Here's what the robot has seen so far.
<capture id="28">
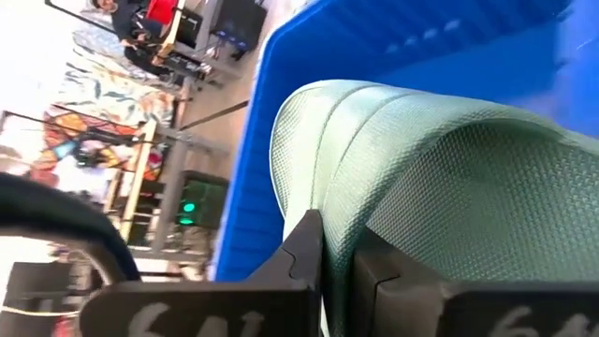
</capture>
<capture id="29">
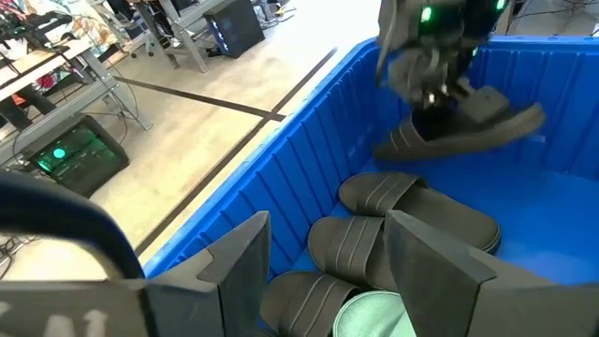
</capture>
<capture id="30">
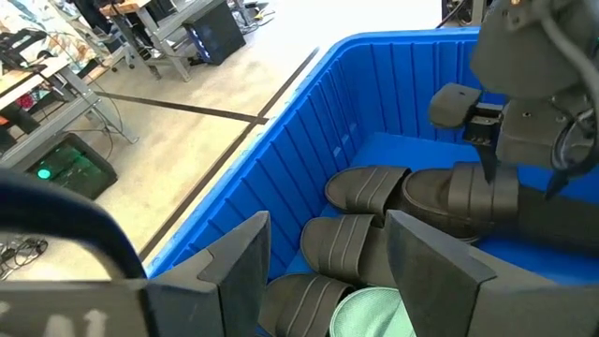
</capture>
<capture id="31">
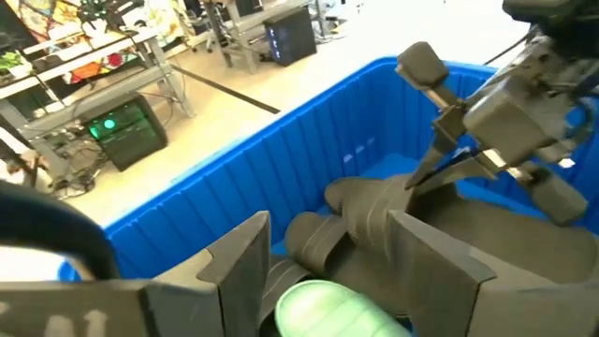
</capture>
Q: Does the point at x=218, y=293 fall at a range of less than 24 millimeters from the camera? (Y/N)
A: N
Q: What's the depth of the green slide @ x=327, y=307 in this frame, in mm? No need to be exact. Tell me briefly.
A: Maybe 330 millimeters.
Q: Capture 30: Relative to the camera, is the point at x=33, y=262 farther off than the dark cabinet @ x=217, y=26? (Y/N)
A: N
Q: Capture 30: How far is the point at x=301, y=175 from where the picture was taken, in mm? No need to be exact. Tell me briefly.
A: Around 463 millimeters.
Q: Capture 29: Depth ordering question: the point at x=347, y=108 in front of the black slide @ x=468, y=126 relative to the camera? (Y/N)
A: N
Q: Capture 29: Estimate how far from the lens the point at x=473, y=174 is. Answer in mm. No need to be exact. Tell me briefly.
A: Somewhere near 491 millimeters.
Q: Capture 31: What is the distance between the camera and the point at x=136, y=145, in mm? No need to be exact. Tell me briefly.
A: Approximately 2514 millimeters.
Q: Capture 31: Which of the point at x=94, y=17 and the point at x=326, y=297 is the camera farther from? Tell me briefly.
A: My answer is the point at x=94, y=17.
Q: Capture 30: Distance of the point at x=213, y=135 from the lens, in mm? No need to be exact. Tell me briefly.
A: Close to 2374 millimeters.
